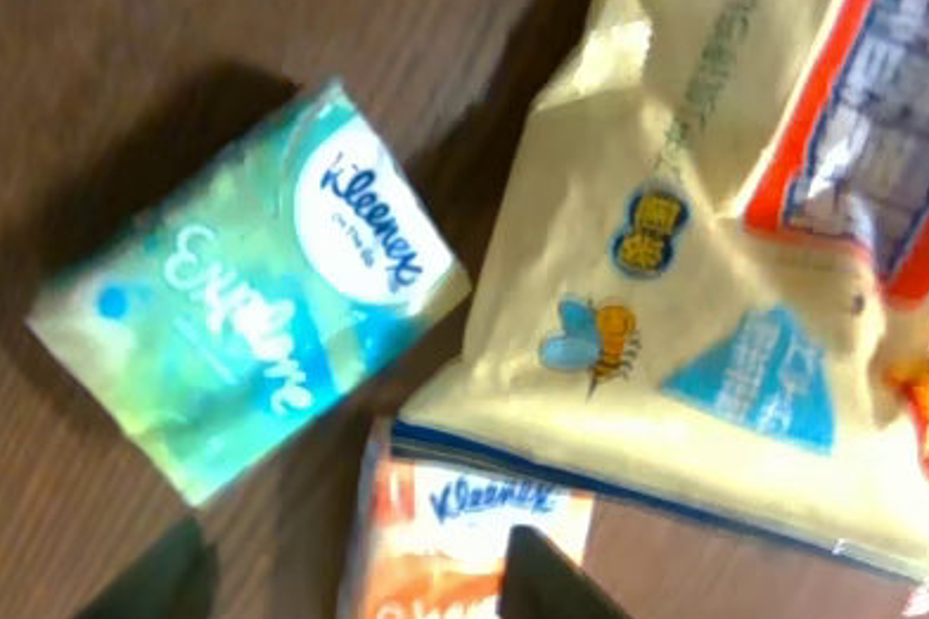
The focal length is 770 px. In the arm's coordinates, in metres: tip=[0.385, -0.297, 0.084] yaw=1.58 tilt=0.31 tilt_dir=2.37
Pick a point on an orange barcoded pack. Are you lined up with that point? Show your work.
Orange barcoded pack: at (439, 518)
Spot straight below the gripper: (289, 402)
Gap right in the picture ≈ 0.034 m
Gap up in the picture ≈ -0.032 m
Picture right, in the arm's axes = (cos(yaw), sin(yaw)) = (cos(1.58), sin(1.58)) = (-0.009, 1.000)
Picture up, in the arm's axes = (-sin(yaw), cos(yaw)) = (-1.000, -0.009)
Move = gap right * picture right + gap up * picture up = 0.034 * (-0.009, 1.000) + (-0.032) * (-1.000, -0.009) = (0.032, 0.034) m
Target = tip + move = (0.385, -0.297) + (0.032, 0.034) = (0.417, -0.263) m
Distance to move = sqrt(0.032^2 + 0.034^2) = 0.047 m
Lined up (within 0.02 m)? 0.047 >= 0.02, so no
